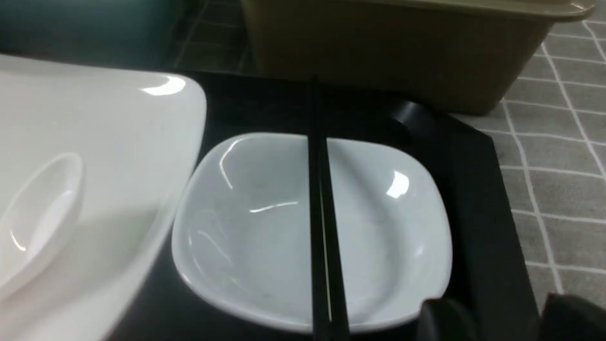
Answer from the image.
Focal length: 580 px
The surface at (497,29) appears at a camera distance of 34.5 centimeters.
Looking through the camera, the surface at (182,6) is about 44.2 centimeters away.
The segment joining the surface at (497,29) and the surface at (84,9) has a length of 25.8 centimeters.
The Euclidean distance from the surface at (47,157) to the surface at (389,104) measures 21.3 centimeters.
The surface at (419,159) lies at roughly 35.7 centimeters from the camera.
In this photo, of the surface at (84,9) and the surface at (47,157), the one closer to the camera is the surface at (47,157).
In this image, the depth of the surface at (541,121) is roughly 40.3 centimeters.
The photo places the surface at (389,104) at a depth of 38.7 centimeters.
